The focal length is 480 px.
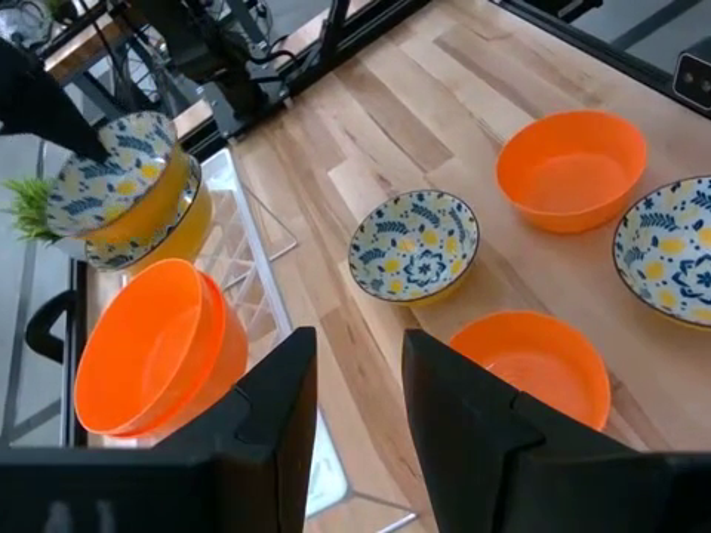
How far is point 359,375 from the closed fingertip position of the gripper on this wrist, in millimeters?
358

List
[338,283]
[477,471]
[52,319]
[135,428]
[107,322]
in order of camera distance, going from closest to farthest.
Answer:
1. [477,471]
2. [135,428]
3. [107,322]
4. [338,283]
5. [52,319]

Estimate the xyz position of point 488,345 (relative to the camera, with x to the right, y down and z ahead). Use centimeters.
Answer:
(10.7, 6.4, 39.6)

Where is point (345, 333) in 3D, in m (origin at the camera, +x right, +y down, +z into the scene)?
(-0.011, 0.069, 0.491)

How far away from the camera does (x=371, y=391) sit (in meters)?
0.44

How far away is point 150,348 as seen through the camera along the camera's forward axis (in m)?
0.35

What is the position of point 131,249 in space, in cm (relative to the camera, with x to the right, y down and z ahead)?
(-17.3, -1.3, 35.8)

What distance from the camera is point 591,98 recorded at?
528mm

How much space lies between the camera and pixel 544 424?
0.219ft

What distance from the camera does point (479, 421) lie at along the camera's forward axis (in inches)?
2.72

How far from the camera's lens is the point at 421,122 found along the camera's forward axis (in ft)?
2.05

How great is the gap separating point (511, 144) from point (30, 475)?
49.6cm

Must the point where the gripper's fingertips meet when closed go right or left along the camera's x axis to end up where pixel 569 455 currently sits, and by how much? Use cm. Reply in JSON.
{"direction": "right", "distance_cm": 2.3}

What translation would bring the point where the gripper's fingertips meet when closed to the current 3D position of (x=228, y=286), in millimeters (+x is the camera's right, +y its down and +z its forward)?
(-105, -4, 273)

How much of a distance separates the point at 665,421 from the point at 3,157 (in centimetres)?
489.3

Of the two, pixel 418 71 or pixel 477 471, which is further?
pixel 418 71

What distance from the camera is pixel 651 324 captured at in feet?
1.24

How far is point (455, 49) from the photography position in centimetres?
67.7

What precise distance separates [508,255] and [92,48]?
1.81 m

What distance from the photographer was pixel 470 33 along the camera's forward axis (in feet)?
2.24

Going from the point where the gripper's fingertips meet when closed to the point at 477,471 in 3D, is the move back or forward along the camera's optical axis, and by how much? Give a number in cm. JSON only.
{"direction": "back", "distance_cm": 4.0}

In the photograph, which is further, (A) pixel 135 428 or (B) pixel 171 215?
(B) pixel 171 215

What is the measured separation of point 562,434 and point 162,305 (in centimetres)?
32.9

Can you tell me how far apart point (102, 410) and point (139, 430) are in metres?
0.05

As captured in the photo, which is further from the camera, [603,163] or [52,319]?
[52,319]

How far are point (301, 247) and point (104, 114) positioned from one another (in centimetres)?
156.4

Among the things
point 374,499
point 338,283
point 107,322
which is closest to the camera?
point 107,322
